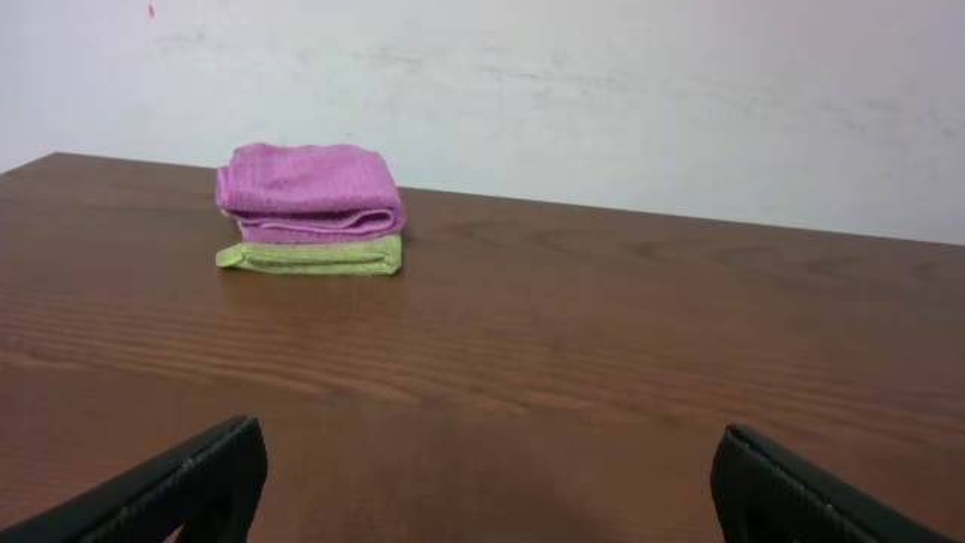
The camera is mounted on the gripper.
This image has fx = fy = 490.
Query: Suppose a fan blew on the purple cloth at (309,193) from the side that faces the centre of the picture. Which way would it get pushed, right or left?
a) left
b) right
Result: a)
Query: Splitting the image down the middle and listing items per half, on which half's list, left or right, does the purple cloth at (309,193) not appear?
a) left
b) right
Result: b)
